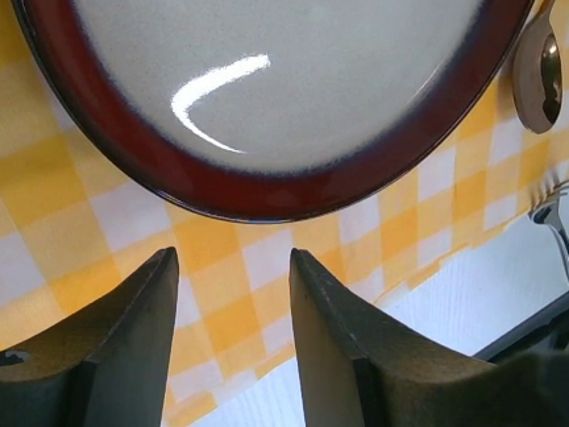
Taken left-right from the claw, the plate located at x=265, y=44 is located 0.4in to the right.
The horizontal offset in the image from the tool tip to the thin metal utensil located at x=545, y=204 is 7.6in to the right.
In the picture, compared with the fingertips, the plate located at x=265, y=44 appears higher.
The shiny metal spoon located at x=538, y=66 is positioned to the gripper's right.
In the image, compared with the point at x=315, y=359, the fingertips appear higher.
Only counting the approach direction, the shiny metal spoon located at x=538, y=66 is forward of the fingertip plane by 5.0in.
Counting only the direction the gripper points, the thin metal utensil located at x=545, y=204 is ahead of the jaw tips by 4.7in.
